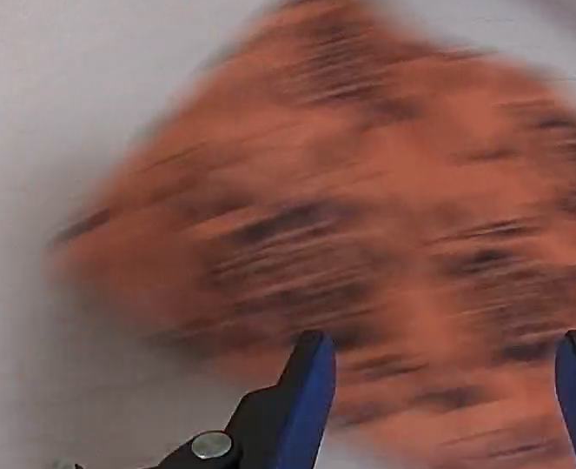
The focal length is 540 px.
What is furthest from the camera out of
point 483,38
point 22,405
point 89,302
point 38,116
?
point 483,38

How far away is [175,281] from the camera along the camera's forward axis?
215 millimetres

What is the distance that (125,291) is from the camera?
0.694 feet

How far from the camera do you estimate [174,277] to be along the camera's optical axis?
21.5cm

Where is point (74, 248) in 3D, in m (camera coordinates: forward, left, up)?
(0.225, 0.096, -0.007)

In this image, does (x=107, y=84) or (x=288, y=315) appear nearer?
(x=288, y=315)

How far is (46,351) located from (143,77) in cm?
15.0

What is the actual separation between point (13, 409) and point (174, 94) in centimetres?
17.4

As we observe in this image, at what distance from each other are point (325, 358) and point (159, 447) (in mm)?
114

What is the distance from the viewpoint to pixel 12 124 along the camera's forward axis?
0.245 metres

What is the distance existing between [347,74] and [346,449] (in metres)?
0.187

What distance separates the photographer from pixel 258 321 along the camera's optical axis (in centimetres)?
21.5

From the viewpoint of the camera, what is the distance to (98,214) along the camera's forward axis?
8.85 inches

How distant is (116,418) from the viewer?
0.199m

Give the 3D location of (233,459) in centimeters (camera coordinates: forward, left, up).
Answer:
(8.4, 1.1, -3.7)

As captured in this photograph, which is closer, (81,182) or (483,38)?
(81,182)

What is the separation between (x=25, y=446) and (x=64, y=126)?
5.89 inches

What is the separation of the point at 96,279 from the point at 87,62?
12.5 cm

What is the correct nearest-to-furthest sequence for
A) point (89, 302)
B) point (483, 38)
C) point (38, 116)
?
point (89, 302), point (38, 116), point (483, 38)

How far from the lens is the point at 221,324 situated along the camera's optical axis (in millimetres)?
213

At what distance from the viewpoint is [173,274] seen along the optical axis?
0.215 m

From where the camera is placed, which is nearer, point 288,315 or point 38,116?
point 288,315

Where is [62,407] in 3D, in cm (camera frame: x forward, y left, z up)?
(19.6, 9.5, -6.8)
